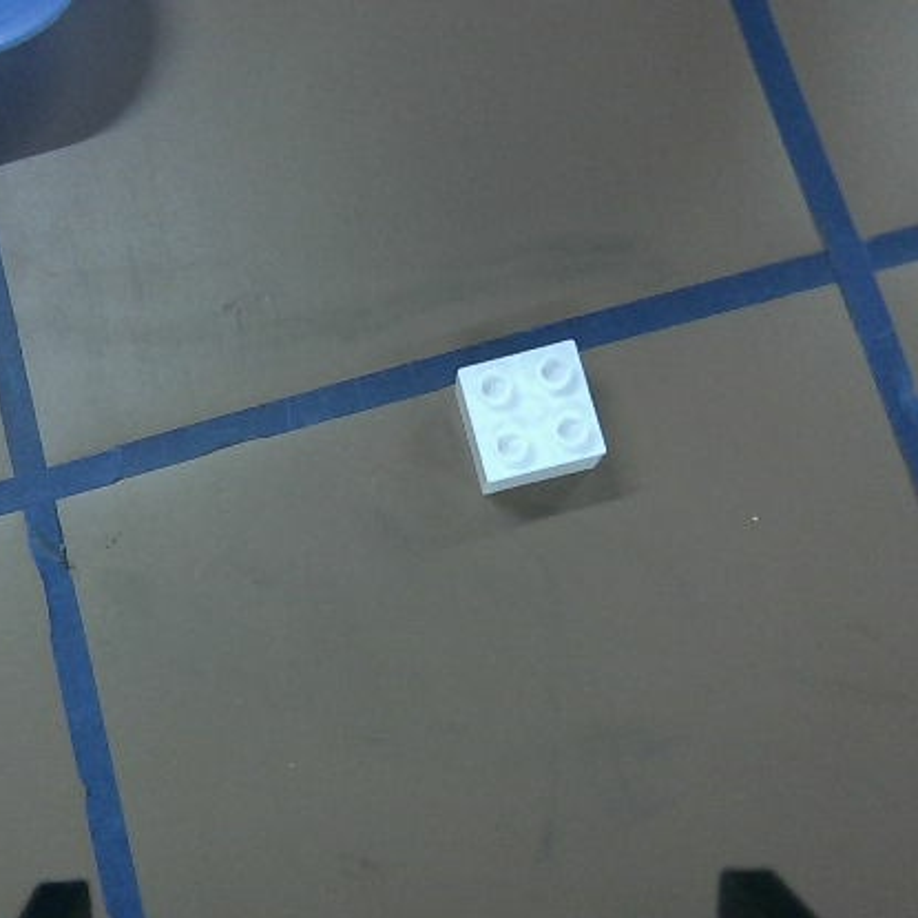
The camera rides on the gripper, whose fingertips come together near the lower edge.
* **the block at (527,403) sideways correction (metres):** 0.041 right
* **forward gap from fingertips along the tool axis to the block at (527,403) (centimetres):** 11.9
